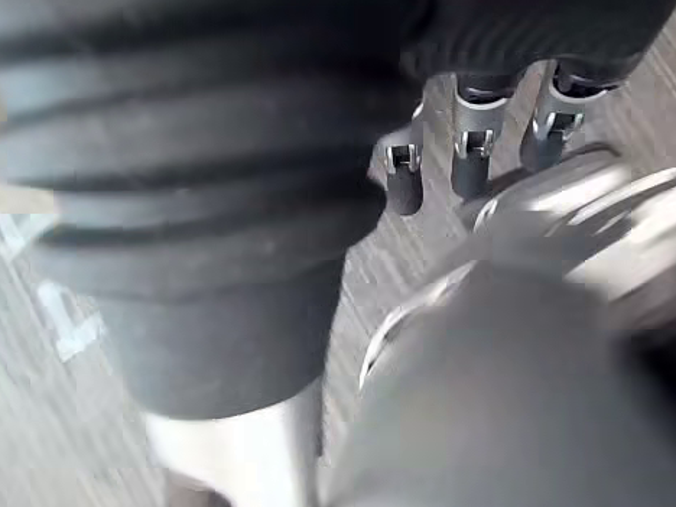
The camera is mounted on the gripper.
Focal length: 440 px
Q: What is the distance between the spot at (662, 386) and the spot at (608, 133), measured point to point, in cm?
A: 54cm.
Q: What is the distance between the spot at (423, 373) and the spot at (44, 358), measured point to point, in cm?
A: 91cm.
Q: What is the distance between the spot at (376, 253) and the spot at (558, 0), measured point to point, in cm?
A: 54cm.
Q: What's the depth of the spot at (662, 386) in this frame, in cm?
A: 8cm.
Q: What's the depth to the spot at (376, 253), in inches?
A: 24in.
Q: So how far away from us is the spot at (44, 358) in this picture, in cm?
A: 81cm.
